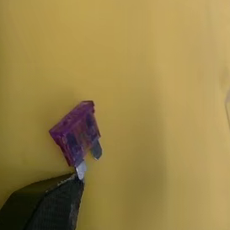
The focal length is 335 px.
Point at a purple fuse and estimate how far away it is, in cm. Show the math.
Location: (76, 133)
Edges: (68, 112), (96, 159)
Apparent size = sqrt((96 - 68)**2 + (159 - 112)**2) = 55 px
Real size ~ 1.7 cm
Distance from the camera = focal length * real size / apparent size = 335 * 1.7 / 55 = 10.4 cm
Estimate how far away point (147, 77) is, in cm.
14.6
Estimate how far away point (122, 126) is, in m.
0.12
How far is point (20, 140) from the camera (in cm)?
8.3
